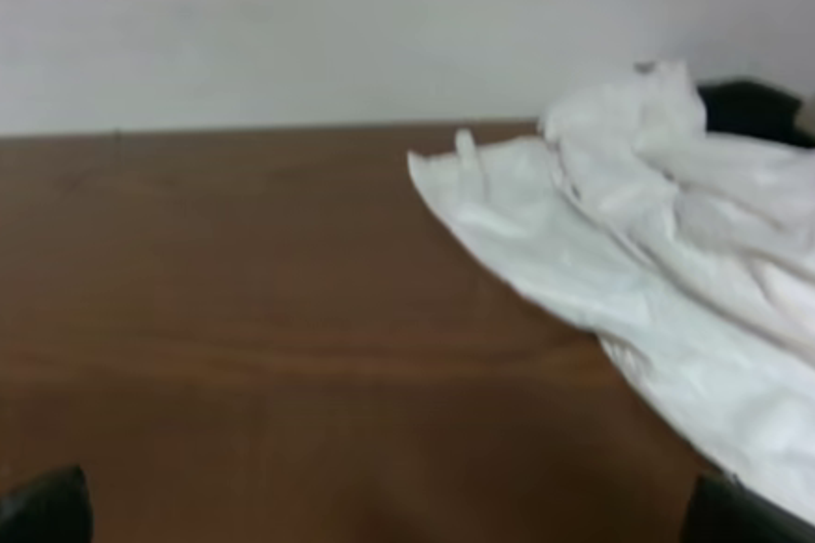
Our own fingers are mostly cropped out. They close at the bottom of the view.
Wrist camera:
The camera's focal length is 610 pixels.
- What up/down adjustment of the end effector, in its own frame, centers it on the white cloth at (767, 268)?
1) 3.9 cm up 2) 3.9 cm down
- 2
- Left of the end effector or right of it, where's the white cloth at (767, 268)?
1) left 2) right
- 2
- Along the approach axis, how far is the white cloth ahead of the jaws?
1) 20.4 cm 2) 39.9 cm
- 1
